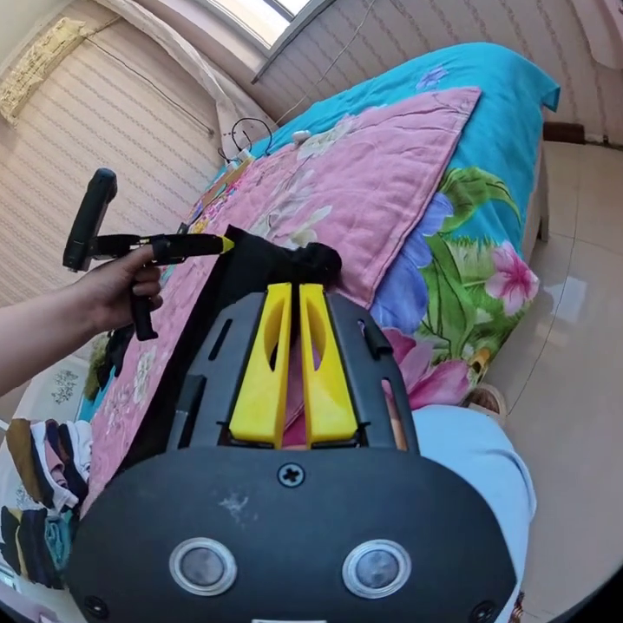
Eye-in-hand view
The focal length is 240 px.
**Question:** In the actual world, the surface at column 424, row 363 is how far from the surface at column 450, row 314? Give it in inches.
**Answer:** 2.0 inches

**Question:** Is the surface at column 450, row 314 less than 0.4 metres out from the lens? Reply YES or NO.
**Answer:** YES

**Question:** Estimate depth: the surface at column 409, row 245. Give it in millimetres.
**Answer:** 212 millimetres

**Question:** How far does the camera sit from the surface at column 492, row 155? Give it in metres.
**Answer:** 0.189 metres

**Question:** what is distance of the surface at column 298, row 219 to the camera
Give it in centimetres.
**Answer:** 34.9 centimetres

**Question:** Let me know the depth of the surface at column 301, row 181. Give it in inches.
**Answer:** 16.5 inches

